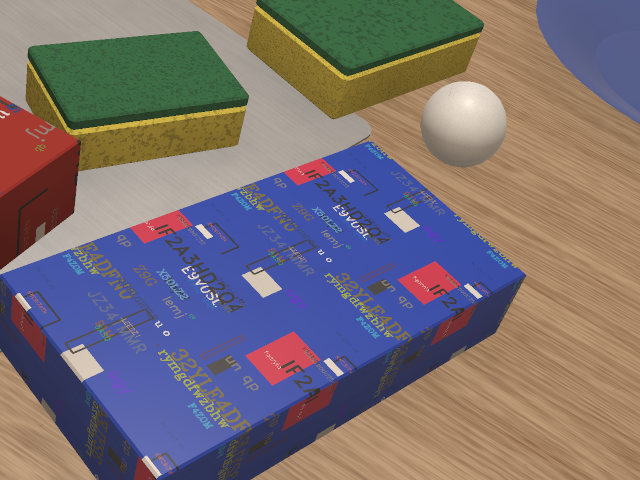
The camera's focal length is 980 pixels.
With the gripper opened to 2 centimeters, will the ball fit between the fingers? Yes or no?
no
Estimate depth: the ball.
47.2 centimeters
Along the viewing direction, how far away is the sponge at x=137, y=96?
42.7 centimeters
